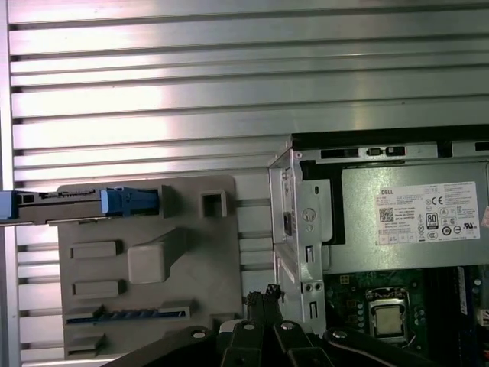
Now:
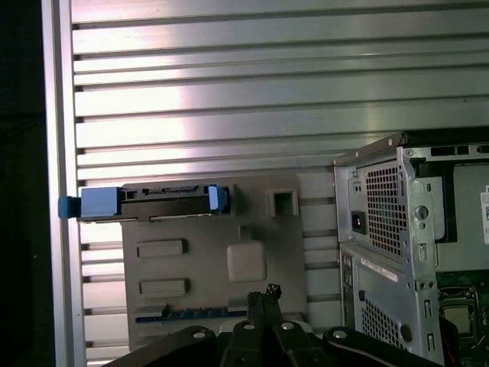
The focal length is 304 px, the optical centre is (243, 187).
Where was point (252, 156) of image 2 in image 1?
[189, 158]
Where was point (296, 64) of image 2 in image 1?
[233, 66]
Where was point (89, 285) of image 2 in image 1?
[25, 287]
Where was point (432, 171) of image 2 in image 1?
[321, 174]
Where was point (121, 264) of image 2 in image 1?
[57, 265]
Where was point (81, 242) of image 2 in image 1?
[17, 244]
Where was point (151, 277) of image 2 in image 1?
[87, 278]
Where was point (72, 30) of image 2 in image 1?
[9, 31]
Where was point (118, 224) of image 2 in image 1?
[54, 225]
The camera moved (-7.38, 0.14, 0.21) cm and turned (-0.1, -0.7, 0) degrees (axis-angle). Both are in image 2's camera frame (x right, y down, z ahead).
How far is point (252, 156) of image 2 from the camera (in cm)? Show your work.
Match in image 1: (189, 158)
Lens distortion: small
Without the rotation = (189, 158) rotated by (0.1, 0.7, 0) degrees = (193, 158)
Parallax in x = 193 - 252 = -59 px
Pixels from centre = 193 - 243 = -50 px
Depth = (focal length * move right - pixels from centre * move ahead) / parallax = (304 * (-7.38) - (-50) * 0.21) / (-59) = (-2243.52 - (-10.5)) / (-59) = -2233.02 / (-59) = 37.8 cm
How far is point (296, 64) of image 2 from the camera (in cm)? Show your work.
Match in image 1: (233, 66)
Lens distortion: small
Without the rotation = (233, 66) rotated by (0.1, 0.7, 0) degrees = (237, 65)
Parallax in x = 237 - 296 = -59 px
Pixels from centre = 237 - 243 = -6 px
Depth = (focal length * move right - pixels from centre * move ahead) / parallax = (304 * (-7.38) - (-6) * 0.21) / (-59) = (-2243.52 - (-1.26)) / (-59) = -2242.26 / (-59) = 38.0 cm
